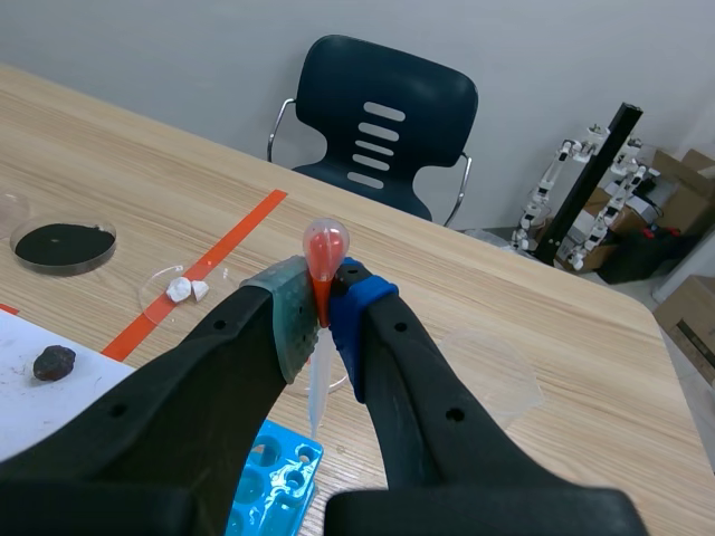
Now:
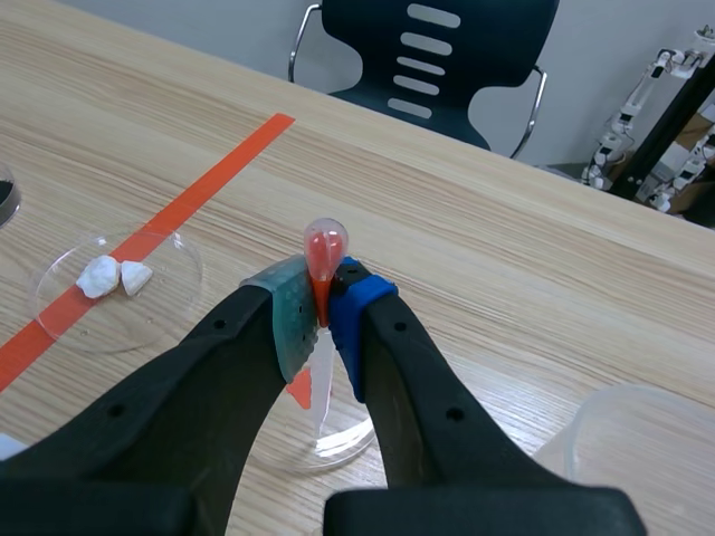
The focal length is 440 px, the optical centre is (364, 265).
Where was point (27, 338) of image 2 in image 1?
[140, 323]
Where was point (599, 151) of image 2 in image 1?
[524, 217]
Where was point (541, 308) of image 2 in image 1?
[448, 315]
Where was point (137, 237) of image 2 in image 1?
[195, 267]
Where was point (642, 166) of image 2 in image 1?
[560, 230]
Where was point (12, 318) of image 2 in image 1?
[129, 312]
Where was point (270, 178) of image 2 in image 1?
[275, 233]
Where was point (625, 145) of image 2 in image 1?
[544, 213]
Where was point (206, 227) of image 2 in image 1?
[237, 263]
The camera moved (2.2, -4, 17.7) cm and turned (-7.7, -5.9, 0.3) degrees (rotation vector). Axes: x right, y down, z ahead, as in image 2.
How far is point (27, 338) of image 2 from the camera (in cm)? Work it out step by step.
In image 1: (140, 323)
Lens distortion: small
With the camera's turn undone = (140, 323) rotated by (7.7, 5.9, -0.3) degrees = (196, 263)
Parallax in x = 196 − 27 = 169 px
Pixels from centre = 196 − 364 = -168 px
Depth = (focal length × move right − pixels from centre × move ahead) ÷ parallax = (440 × 2.2 − (-168) × 17.7) ÷ 169 = (968 − (-2973.6)) ÷ 169 = 3941.6 ÷ 169 = 23.3 cm
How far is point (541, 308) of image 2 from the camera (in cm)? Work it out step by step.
In image 1: (448, 315)
Lens distortion: small
With the camera's turn undone = (448, 315) rotated by (7.7, 5.9, -0.3) degrees = (496, 256)
Parallax in y = 256 − 308 = -52 px
Pixels from centre = 256 − 265 = -9 px
Depth = (focal length × move down − pixels from centre × move ahead) ÷ parallax = (440 × (-4) − (-9) × 17.7) ÷ (-52) = (-1760 − (-159.3)) ÷ (-52) = -1600.7 ÷ (-52) = 30.8 cm
